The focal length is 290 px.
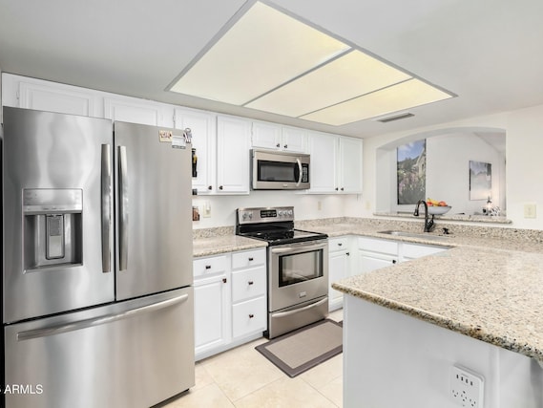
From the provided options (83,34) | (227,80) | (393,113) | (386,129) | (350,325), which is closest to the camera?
(350,325)

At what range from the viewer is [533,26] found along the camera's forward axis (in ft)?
4.33

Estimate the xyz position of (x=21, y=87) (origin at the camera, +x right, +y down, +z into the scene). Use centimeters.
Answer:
(-159, -74, 187)

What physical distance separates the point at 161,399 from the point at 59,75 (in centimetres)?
217

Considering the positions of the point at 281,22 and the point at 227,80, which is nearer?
the point at 281,22

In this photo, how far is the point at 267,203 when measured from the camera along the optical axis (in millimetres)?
3380

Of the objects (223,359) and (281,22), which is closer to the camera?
(281,22)

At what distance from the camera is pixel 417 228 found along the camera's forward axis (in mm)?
3406

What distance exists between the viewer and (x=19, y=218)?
1.41m

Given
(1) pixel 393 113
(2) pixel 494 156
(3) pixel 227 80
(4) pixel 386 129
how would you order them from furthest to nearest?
(2) pixel 494 156 → (4) pixel 386 129 → (1) pixel 393 113 → (3) pixel 227 80

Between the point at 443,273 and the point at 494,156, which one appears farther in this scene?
the point at 494,156

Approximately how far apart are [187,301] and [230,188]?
118cm

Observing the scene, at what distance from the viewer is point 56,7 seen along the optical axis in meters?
1.24

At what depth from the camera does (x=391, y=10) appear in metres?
1.22

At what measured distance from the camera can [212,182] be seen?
2670mm

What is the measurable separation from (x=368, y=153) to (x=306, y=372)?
286cm

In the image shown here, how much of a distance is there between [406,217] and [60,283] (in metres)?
3.41

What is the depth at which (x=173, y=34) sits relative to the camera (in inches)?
57.0

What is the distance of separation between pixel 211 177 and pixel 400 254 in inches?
80.3

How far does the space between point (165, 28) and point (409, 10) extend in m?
1.12

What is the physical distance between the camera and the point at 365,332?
113 cm

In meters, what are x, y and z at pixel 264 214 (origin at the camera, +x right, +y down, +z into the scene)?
(-0.07, 0.12, 3.29)

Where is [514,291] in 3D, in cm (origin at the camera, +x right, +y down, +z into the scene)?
(90, 33, 104)
